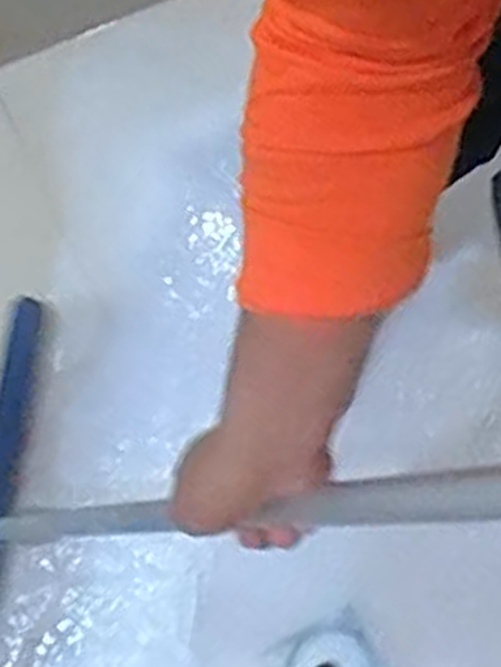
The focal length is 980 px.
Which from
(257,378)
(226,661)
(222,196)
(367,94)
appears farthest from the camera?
(222,196)

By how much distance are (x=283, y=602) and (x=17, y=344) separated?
17.85 inches

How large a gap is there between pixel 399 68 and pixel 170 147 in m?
0.97

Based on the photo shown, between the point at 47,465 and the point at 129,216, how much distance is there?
347mm

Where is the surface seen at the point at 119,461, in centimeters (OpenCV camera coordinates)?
(-16.1, 15.3, 123.9)

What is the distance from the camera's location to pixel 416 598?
1.26 m

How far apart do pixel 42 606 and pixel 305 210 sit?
0.85 metres

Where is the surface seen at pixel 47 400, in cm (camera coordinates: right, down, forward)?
(-25.4, 8.1, 125.8)

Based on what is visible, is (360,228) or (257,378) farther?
(257,378)

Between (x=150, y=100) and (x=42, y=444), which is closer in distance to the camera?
(x=42, y=444)

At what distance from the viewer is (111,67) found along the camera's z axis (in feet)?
4.62

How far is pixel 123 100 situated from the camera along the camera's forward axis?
4.568ft

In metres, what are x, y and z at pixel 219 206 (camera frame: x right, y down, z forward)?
(-0.042, -0.175, 1.334)

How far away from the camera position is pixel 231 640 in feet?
3.93

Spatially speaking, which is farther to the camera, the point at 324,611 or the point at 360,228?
the point at 324,611

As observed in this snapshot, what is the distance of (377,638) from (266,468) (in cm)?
77.6

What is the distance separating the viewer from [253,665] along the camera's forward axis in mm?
1197

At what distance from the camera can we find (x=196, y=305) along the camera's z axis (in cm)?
131.0

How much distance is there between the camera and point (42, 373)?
126.8 cm

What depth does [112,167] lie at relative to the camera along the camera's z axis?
1360 mm

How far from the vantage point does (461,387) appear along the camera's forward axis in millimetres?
1285

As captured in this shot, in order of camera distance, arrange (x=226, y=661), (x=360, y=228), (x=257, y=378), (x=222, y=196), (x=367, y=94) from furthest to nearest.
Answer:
(x=222, y=196)
(x=226, y=661)
(x=257, y=378)
(x=360, y=228)
(x=367, y=94)

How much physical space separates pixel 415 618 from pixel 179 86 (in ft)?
2.54
